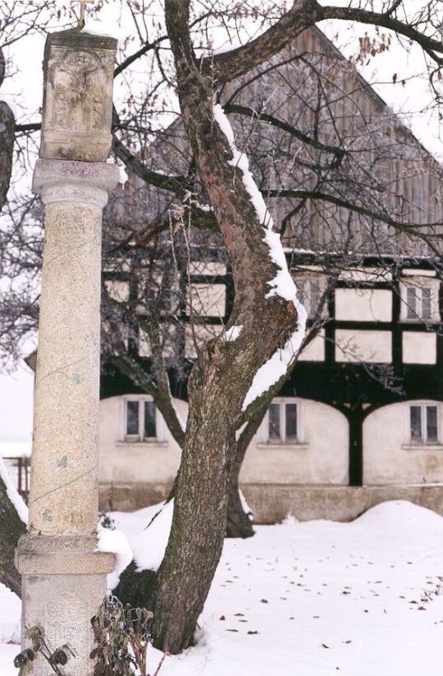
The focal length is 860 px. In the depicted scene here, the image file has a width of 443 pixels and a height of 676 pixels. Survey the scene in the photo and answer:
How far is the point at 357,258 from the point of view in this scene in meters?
12.9

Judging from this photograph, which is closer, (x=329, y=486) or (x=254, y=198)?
(x=254, y=198)

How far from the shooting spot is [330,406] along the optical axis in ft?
53.6

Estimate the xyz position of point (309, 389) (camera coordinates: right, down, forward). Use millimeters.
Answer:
(1658, 964, 16203)

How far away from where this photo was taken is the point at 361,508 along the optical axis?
16047mm

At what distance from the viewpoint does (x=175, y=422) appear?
43.5 ft

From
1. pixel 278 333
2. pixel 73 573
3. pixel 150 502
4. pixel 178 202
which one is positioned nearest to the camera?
pixel 73 573

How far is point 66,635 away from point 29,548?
471mm

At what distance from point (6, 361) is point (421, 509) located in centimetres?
805

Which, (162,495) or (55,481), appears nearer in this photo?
(55,481)

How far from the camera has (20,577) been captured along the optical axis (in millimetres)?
5656

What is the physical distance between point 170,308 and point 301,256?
227 centimetres

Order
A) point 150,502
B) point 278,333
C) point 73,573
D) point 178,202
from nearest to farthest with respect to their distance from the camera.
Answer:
point 73,573 → point 278,333 → point 178,202 → point 150,502

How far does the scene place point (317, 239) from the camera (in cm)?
1412

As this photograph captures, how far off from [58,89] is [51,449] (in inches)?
72.5

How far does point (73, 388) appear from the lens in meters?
4.25

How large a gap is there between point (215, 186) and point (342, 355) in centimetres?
1075

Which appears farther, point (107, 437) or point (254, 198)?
point (107, 437)

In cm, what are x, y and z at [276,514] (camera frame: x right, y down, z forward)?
(101, 324, 1578)

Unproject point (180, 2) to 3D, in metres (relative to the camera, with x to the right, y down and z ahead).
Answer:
(-0.30, -2.46, 6.32)

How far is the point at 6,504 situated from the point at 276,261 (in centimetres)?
242

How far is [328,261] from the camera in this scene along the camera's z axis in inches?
436

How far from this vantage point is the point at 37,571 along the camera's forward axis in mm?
4117
